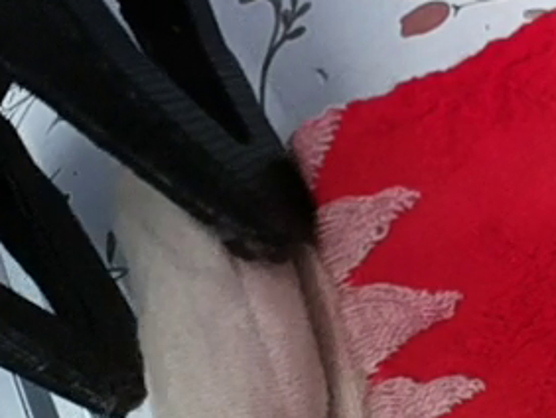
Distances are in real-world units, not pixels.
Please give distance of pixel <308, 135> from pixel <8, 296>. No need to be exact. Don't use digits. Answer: two inches
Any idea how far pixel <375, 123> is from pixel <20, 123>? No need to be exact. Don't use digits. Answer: five inches
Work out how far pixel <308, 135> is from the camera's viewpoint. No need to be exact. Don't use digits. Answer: four inches
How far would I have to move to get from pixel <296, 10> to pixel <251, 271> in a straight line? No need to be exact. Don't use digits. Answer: three inches
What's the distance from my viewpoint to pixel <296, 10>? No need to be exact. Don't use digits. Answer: six inches
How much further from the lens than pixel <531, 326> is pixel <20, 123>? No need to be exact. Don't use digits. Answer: five inches
